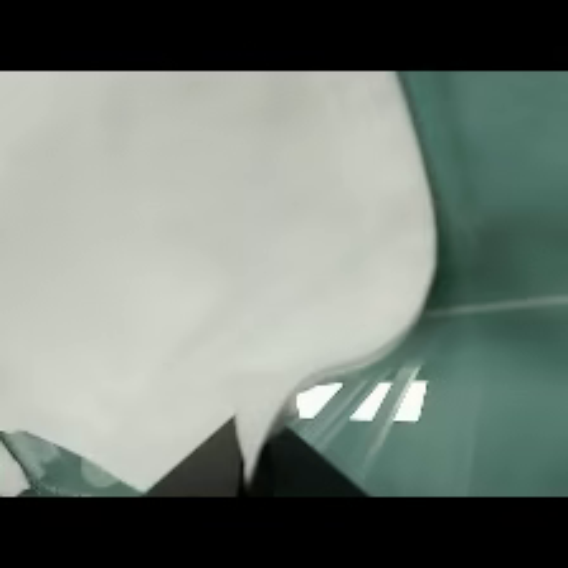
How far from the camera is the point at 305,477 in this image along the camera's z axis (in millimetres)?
140

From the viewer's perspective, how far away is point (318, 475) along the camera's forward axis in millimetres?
142
